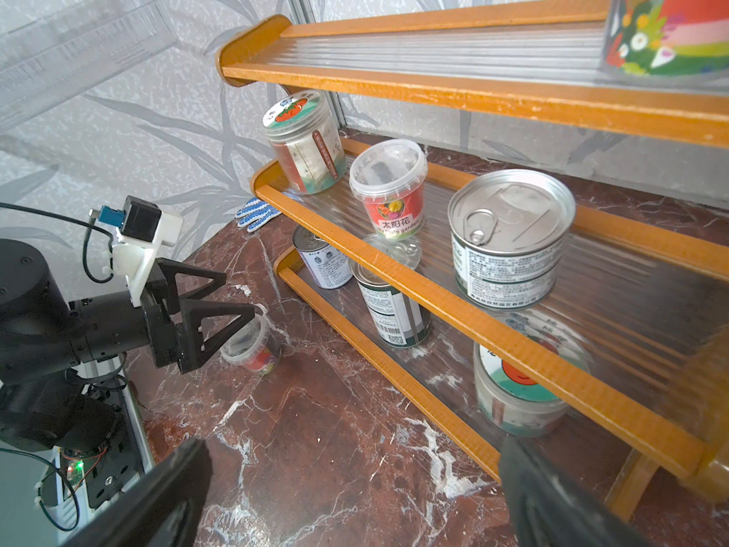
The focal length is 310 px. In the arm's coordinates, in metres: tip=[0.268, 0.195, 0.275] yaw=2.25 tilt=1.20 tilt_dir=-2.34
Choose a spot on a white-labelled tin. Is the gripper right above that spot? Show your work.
White-labelled tin: pixel (513, 209)
Spot straight below the gripper: (440, 530)
Error right in the picture ≈ 0.093 m
Error up in the picture ≈ 0.144 m
Picture right, in the arm's axes = (cos(yaw), sin(yaw)) = (cos(2.25), sin(2.25)) = (-0.628, 0.778)
Picture up, in the arm's axes = (-sin(yaw), cos(yaw)) = (-0.778, -0.628)
Move = error right × picture right + error up × picture up = 0.093 × (-0.628, 0.778) + 0.144 × (-0.778, -0.628) = (-0.170, -0.018) m
New position = tip + move = (0.268, 0.195) + (-0.170, -0.018) = (0.098, 0.177) m
Distance to move = √((-0.170)² + (-0.018)²) = 0.171 m
Lined up (within 0.02 m)? 0.171 ≥ 0.02, so no
